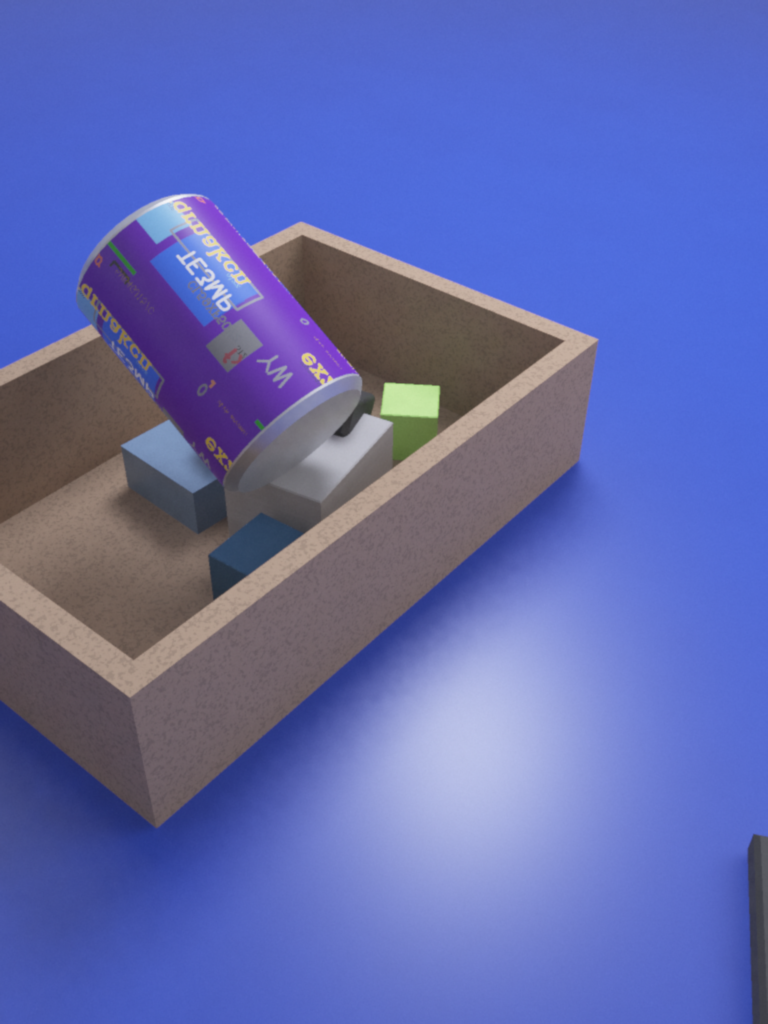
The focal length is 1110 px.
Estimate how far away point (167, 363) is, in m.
0.444
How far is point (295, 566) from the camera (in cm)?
41.8
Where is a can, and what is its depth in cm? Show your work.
Position in the image: (216, 340)
Edges: (117, 225), (310, 453)
Size in pixels = sqrt((310 - 117)**2 + (453 - 225)**2) = 299 px
True size ~ 12.4 cm
Distance from the camera = focal length * true size / size in pixels = 1110 * 12.4 / 299 = 46.0 cm
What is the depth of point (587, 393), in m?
0.565
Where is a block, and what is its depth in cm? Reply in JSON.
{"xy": [410, 416], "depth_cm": 56.9}
